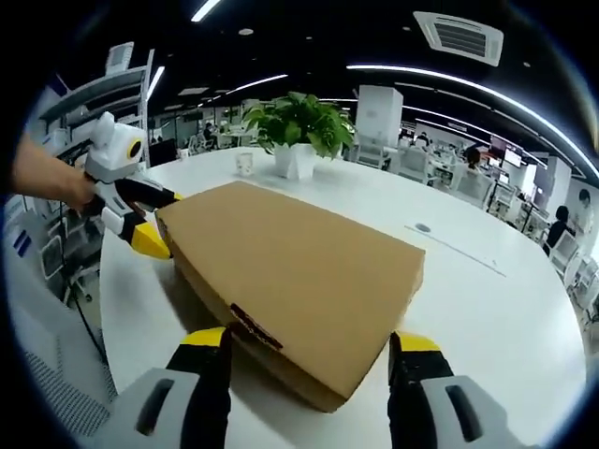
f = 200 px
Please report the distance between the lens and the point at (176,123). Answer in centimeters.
Estimated at 440.0 cm.

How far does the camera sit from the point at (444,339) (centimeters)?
The camera is 17.4 cm from the point at (444,339).

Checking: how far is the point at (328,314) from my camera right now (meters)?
Somewhere near 0.099 m.

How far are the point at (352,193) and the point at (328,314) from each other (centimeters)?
Best guess: 52.4 cm.

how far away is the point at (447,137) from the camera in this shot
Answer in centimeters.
It's 447.6 cm away.

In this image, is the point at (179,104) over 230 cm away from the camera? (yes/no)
Yes.

